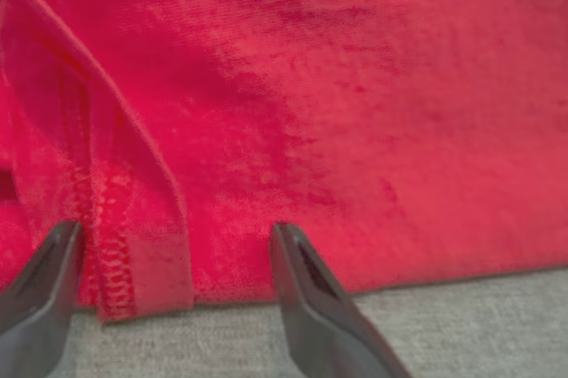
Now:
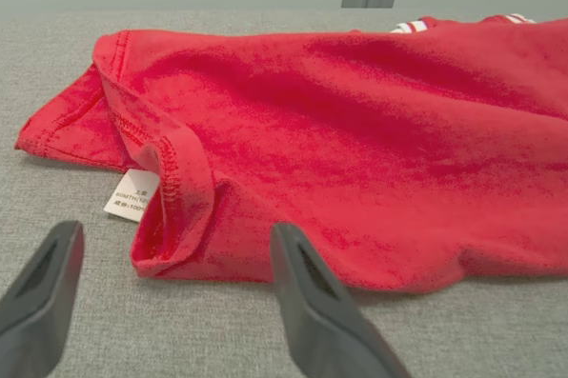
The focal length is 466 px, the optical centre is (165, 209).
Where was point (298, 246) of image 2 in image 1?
on the gripper
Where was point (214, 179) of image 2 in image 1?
moved
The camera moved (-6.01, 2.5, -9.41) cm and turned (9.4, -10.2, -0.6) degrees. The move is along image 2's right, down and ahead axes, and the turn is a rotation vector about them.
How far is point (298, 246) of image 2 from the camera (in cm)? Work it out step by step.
Same point in image 1: it moves with the camera, so can't triangulate
Depth by eye: about 9.4 cm
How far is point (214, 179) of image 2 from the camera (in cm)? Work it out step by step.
Same point in image 1: it moved, so can't triangulate
Depth by eye: about 16.7 cm
